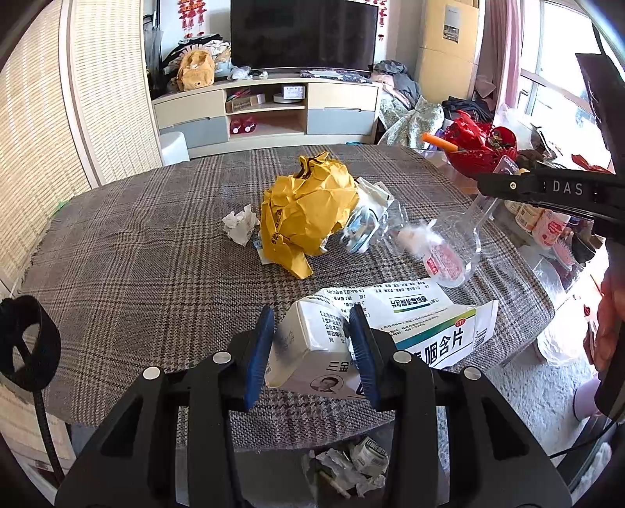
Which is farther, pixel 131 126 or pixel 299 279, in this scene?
pixel 131 126

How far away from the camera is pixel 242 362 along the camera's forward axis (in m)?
0.077

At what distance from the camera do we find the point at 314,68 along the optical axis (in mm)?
1404

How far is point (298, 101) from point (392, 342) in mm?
1614

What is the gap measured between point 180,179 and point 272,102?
50.42 inches

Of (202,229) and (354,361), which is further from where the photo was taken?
(202,229)

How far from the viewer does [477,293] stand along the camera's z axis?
0.830 ft

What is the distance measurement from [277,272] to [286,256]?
33mm

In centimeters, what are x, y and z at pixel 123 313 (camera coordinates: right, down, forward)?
(-22.5, 7.3, 21.3)

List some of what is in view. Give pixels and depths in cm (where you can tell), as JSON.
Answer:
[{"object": "white medicine box", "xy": [313, 352], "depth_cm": 9.5}, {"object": "crumpled yellow paper ball", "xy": [309, 211], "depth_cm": 21.9}, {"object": "TV cabinet", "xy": [270, 113]}, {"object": "white tissue", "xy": [240, 225], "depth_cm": 27.7}, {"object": "plaid cloth", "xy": [156, 250], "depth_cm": 28.4}]

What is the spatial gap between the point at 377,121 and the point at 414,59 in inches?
32.38

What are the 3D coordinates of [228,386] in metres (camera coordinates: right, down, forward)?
(-0.028, 0.044, 0.066)

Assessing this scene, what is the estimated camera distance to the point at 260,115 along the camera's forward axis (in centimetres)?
156.1

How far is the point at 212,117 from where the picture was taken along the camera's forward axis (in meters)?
1.224

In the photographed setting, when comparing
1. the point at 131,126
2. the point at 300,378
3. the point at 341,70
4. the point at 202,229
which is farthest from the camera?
the point at 341,70

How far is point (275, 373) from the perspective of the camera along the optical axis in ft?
0.347

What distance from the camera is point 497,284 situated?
260 mm

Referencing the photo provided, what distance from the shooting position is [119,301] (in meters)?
0.223
